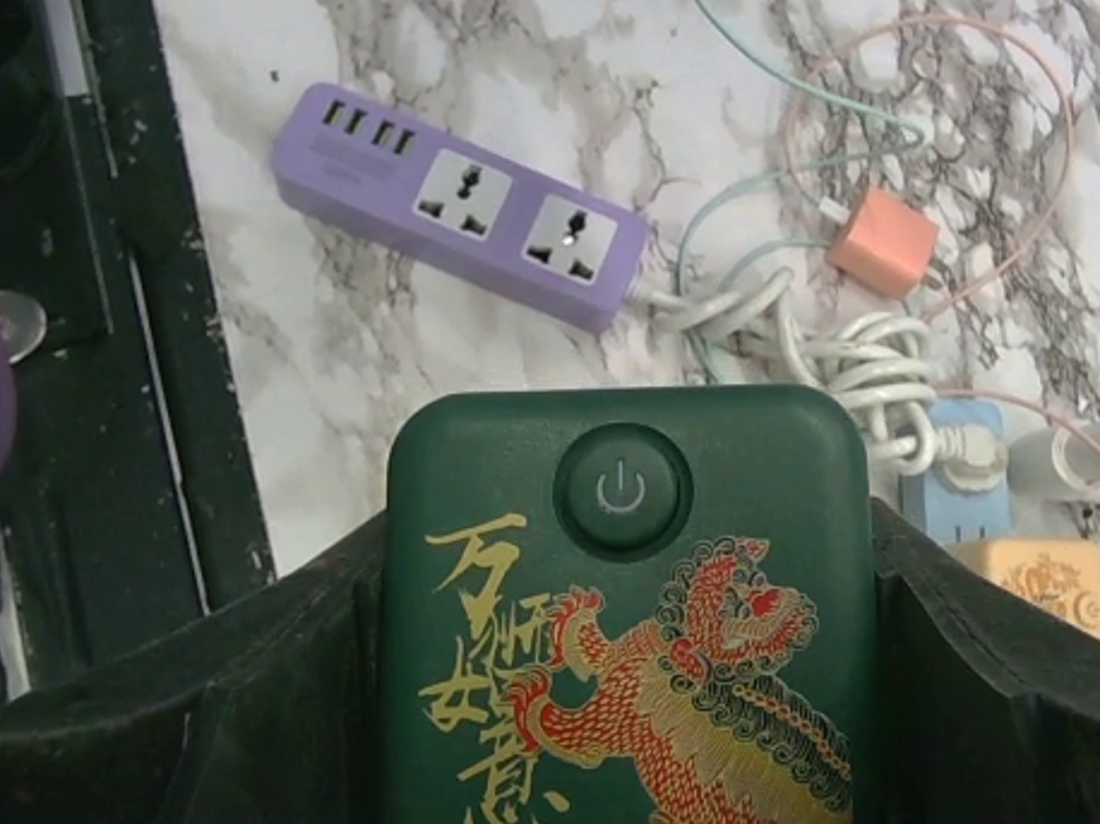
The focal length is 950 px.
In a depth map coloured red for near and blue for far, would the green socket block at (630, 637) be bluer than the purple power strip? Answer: no
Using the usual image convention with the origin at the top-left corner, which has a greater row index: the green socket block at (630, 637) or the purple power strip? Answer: the green socket block
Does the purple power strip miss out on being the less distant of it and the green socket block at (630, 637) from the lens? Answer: yes
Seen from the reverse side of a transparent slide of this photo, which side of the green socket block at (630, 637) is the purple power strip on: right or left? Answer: right
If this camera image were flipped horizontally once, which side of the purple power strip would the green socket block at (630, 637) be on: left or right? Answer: left
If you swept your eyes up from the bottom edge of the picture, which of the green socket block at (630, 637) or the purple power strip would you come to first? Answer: the green socket block
